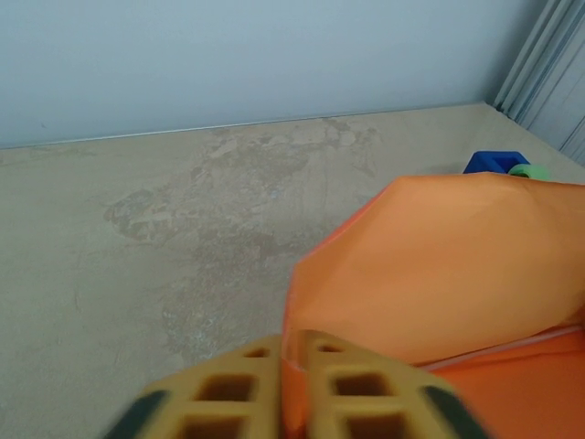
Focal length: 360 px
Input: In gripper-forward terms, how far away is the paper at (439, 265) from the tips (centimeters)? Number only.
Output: 2.8
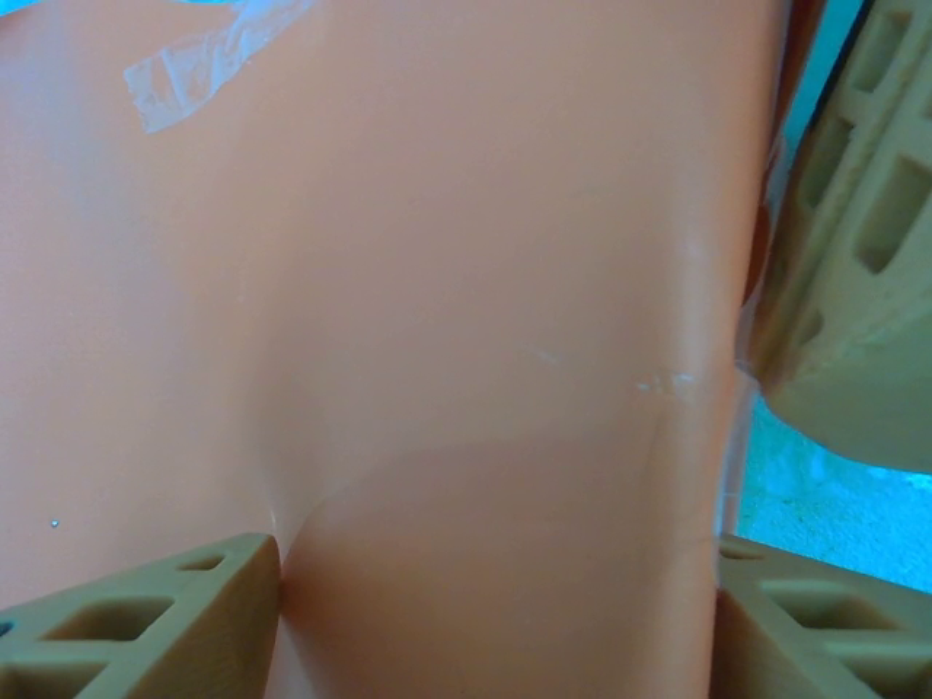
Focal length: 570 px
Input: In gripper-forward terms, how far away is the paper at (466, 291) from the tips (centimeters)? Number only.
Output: 0.8
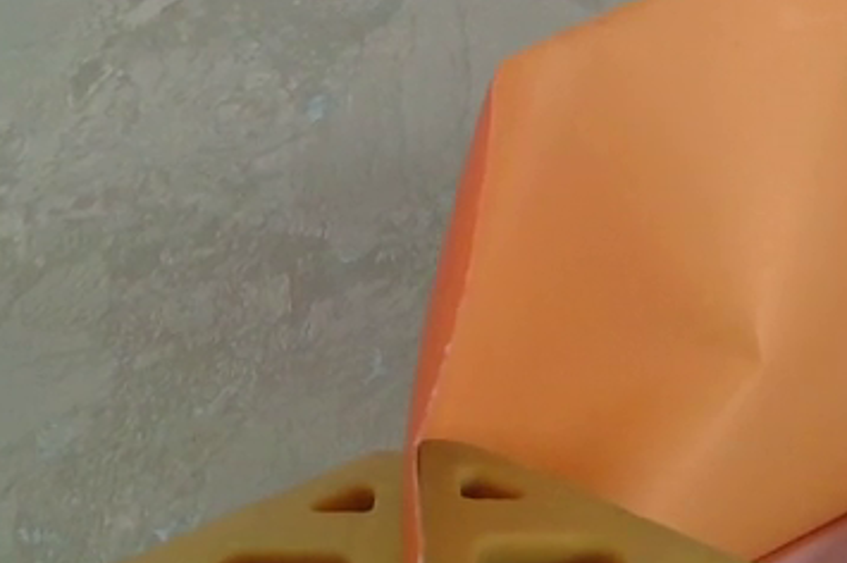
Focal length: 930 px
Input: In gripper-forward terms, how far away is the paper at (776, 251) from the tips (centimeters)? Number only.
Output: 1.4
